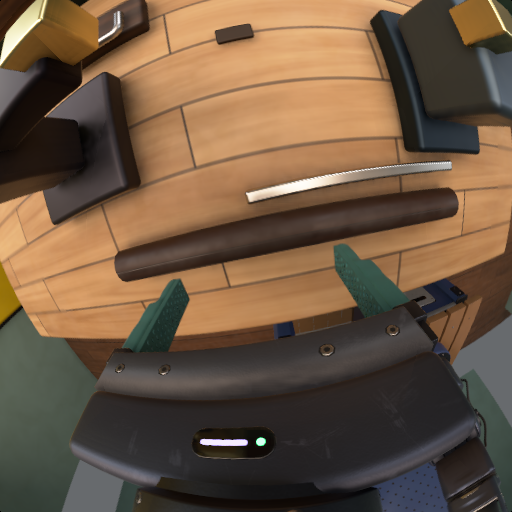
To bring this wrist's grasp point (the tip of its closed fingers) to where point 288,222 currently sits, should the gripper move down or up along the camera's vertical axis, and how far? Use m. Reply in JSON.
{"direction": "up", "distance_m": 0.047}

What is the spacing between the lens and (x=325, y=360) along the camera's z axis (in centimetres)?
5.1

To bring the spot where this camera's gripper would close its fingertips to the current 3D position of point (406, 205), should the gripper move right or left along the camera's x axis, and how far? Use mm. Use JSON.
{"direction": "right", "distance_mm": 172}

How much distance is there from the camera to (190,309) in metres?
0.308

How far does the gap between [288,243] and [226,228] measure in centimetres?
6.7

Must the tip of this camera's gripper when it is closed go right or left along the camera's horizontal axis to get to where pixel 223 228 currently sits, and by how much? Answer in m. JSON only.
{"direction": "left", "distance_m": 0.035}

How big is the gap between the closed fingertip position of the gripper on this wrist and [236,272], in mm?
133

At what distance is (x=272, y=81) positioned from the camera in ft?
0.618

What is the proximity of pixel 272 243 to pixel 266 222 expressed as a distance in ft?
0.073

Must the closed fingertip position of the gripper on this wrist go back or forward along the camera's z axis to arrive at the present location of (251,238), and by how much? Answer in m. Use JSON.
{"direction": "forward", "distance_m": 0.068}

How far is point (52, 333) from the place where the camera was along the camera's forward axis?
36.3cm

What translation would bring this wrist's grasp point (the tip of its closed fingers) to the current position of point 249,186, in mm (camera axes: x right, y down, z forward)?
(-8, -92, 87)

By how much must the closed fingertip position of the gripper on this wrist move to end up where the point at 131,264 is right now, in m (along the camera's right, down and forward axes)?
(-0.151, -0.003, 0.081)

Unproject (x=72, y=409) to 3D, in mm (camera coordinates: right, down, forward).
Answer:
(-1976, 1653, 1314)

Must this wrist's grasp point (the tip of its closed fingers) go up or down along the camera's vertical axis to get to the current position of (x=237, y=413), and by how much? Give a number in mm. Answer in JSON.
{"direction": "down", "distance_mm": 24}

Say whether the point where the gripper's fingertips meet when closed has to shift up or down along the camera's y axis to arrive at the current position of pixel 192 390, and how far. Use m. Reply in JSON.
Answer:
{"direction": "down", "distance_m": 0.024}

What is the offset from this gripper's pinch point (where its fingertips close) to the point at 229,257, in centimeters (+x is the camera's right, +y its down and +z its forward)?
(-2.9, -1.2, 7.9)

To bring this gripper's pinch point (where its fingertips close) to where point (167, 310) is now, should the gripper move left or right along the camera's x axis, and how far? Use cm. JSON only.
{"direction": "left", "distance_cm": 5.5}

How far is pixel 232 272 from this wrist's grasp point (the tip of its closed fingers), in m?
0.135

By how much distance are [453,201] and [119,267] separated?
1.443 ft
